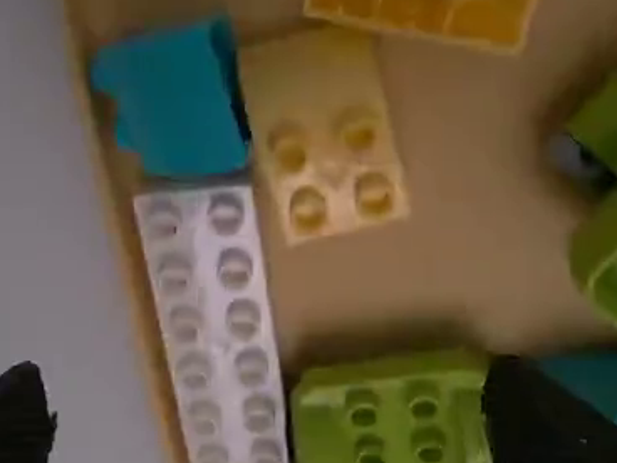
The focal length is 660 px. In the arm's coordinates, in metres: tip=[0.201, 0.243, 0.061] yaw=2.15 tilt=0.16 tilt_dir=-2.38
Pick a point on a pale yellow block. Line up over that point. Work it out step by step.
Pale yellow block: pixel (322, 133)
Spot straight below the gripper: (276, 216)
Error right in the image ~ 0.011 m
Error up in the image ~ 0.020 m
Image right, in the arm's axes = (cos(yaw), sin(yaw)) = (cos(2.15), sin(2.15)) = (-0.547, 0.837)
Image up, in the arm's axes = (-sin(yaw), cos(yaw)) = (-0.837, -0.547)
Move = error right * image right + error up * image up = 0.011 * (-0.547, 0.837) + 0.020 * (-0.837, -0.547) = (-0.023, -0.002) m
Goal = tip + move = (0.201, 0.243) + (-0.023, -0.002) = (0.178, 0.241) m
Length of the move = sqrt((-0.023)**2 + (-0.002)**2) = 0.023 m
Lined up already (within 0.02 m)? 0.023 >= 0.02, so no
